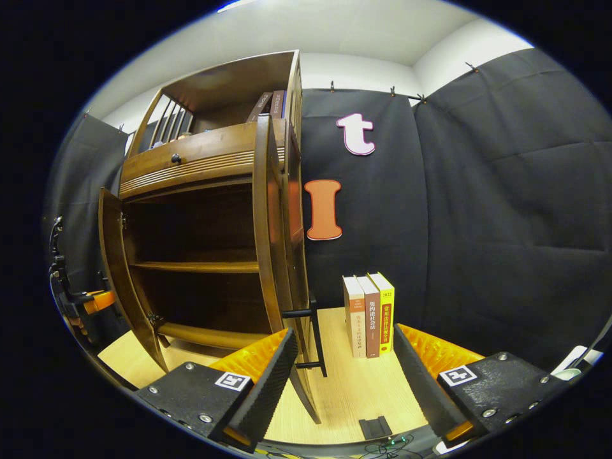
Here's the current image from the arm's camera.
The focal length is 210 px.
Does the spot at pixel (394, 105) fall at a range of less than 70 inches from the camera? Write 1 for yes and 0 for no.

1

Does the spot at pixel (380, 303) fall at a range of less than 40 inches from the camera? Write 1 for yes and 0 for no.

1

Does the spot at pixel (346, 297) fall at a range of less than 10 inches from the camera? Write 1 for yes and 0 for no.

0

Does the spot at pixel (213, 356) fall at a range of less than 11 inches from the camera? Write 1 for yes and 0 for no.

0

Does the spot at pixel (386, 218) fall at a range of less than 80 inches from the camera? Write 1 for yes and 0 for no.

1

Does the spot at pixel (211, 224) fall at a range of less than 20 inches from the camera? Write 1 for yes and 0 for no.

0

